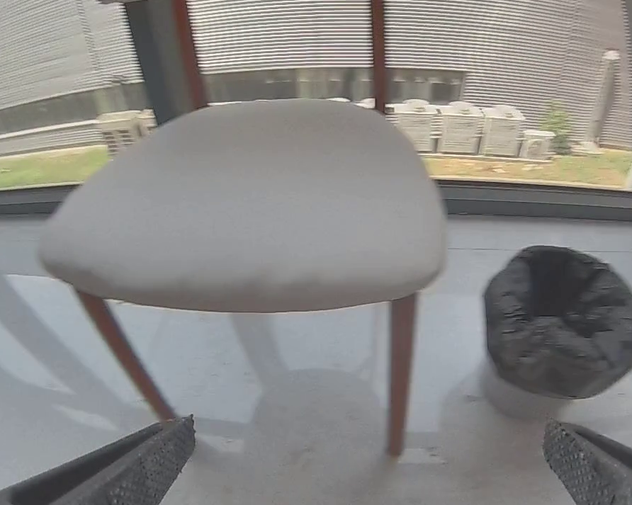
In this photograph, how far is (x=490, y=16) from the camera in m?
0.702

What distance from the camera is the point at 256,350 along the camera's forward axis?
2.383ft

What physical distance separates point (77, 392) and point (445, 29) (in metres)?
1.128

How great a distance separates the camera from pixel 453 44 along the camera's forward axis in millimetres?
761

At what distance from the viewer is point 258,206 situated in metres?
0.322

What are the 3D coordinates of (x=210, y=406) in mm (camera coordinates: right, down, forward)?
(-196, 281, 643)

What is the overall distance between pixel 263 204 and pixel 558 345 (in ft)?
1.260

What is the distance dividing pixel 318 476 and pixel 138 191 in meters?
0.491

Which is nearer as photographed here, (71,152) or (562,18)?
(562,18)

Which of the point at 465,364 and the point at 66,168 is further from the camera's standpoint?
the point at 66,168

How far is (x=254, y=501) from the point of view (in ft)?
1.698

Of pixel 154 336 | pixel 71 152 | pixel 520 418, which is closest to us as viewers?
pixel 520 418

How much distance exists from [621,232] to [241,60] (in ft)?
3.829

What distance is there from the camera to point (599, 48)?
0.687 metres

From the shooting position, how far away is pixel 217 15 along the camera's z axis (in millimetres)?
787

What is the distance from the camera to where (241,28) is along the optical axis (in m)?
0.805

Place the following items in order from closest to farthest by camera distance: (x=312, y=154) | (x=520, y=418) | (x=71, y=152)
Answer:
(x=312, y=154), (x=520, y=418), (x=71, y=152)

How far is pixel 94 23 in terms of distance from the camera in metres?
0.799

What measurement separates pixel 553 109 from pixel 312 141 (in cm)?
79.1

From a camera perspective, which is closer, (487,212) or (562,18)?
(562,18)

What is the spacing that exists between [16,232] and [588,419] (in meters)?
1.683

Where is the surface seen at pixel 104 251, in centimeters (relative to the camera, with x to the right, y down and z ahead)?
(-18.3, -0.1, 29.9)

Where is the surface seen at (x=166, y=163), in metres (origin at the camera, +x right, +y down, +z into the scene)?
(-0.170, -0.098, 0.399)
